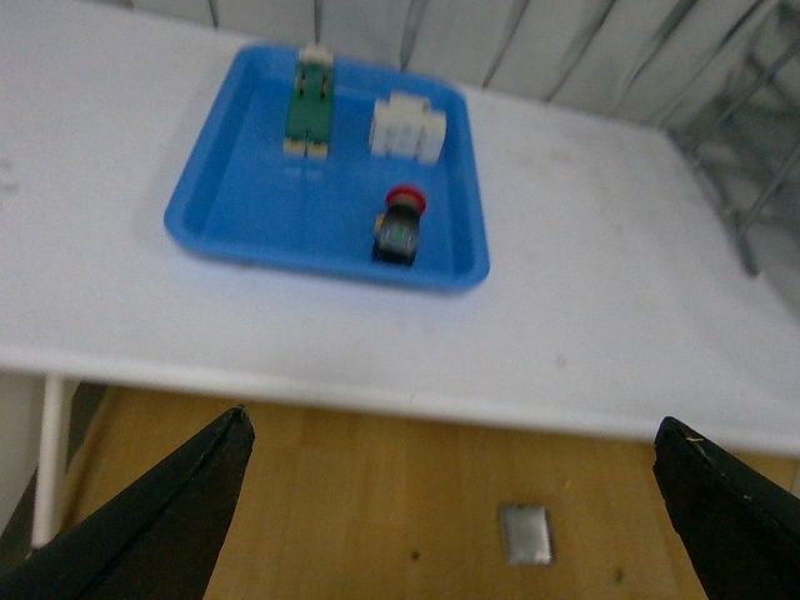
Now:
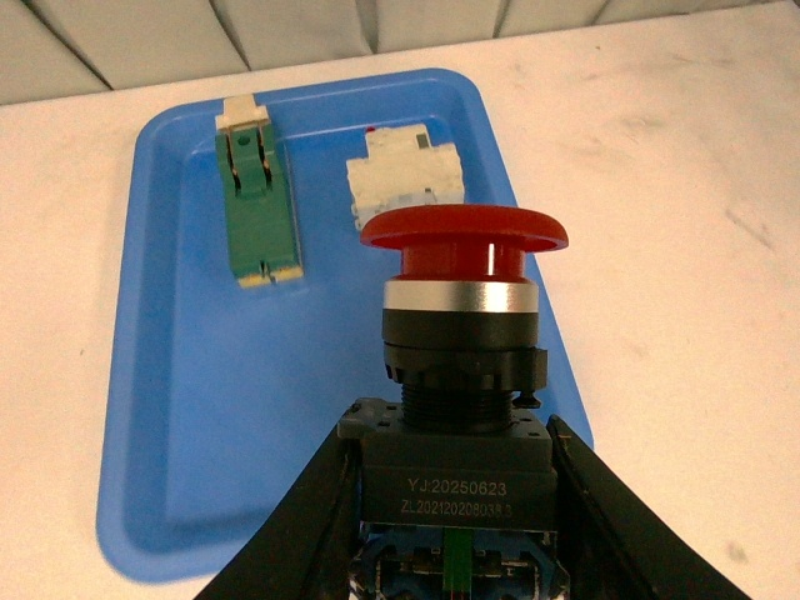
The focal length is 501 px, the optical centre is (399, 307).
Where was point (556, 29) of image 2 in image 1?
[521, 96]
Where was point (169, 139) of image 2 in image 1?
[259, 59]
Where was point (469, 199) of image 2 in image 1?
[444, 154]
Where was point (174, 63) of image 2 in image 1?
[271, 25]
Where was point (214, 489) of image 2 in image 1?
[237, 241]
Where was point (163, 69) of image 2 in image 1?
[262, 26]
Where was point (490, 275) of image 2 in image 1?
moved
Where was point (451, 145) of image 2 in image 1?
[442, 114]
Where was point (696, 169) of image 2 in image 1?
[589, 188]
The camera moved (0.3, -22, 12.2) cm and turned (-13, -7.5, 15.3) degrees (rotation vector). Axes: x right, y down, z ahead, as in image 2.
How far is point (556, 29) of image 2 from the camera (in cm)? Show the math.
Same point in image 1: (521, 96)
Lens distortion: small
Corrected for the turn = (521, 96) rotated by (13, 7.5, -15.3) degrees = (527, -106)
Disparity in y = -106 - 29 = -135 px
Pixels from centre = -106 - 307 = -413 px
Depth = (focal length * move down - pixels from centre * move ahead) / disparity = (501 * (-22) - (-413) * 12.2) / (-135) = (-11022 - (-5038.6)) / (-135) = -5983.4 / (-135) = 44.3 cm
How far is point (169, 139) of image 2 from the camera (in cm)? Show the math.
Same point in image 1: (259, 59)
Lens distortion: small
Corrected for the turn = (259, 59) rotated by (13, 7.5, -15.3) degrees = (231, -43)
Disparity in y = -43 - 139 = -182 px
Pixels from centre = -43 - 307 = -350 px
Depth = (focal length * move down - pixels from centre * move ahead) / disparity = (501 * (-22) - (-350) * 12.2) / (-182) = (-11022 - (-4270)) / (-182) = -6752 / (-182) = 37.1 cm
